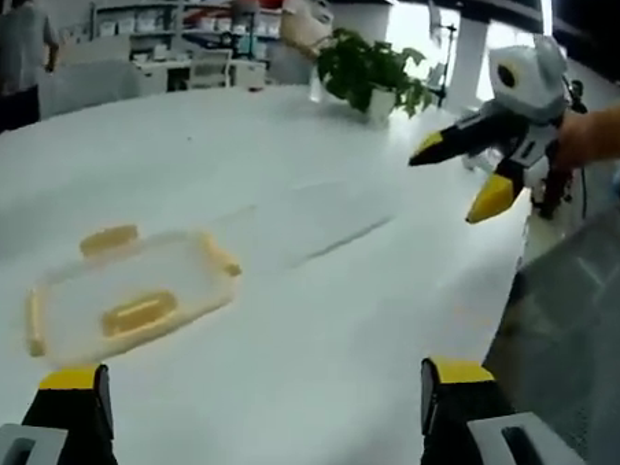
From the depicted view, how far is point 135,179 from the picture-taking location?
374 mm

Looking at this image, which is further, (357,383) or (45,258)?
(45,258)

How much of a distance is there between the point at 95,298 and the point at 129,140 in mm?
436

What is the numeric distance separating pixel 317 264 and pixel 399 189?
258 mm

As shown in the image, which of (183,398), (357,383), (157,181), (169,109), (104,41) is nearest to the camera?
(183,398)

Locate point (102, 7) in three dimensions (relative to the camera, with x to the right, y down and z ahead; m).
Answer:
(-2.814, -3.307, 2.416)

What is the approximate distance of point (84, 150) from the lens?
44.5 centimetres

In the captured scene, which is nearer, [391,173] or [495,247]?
[495,247]

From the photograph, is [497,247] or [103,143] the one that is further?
[103,143]

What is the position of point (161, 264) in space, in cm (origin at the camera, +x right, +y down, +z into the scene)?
(-14.1, 3.1, 25.2)

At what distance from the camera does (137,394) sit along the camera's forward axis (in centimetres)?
14.9

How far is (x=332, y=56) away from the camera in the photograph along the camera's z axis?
75.2cm

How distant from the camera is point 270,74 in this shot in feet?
7.112

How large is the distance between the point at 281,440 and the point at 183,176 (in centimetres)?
37.4

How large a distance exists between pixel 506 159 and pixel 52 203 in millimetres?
543

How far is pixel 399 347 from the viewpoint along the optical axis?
22.5 cm

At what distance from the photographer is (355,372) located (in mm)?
201

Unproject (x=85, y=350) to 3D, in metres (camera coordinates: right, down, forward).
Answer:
(-0.167, 0.093, 0.160)

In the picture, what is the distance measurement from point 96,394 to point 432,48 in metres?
2.657

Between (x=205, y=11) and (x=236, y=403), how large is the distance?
5.197 metres

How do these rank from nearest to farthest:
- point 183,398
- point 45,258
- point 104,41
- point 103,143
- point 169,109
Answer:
point 183,398 → point 45,258 → point 103,143 → point 169,109 → point 104,41

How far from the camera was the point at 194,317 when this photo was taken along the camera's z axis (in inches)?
8.36

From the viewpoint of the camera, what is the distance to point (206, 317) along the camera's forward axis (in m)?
0.217
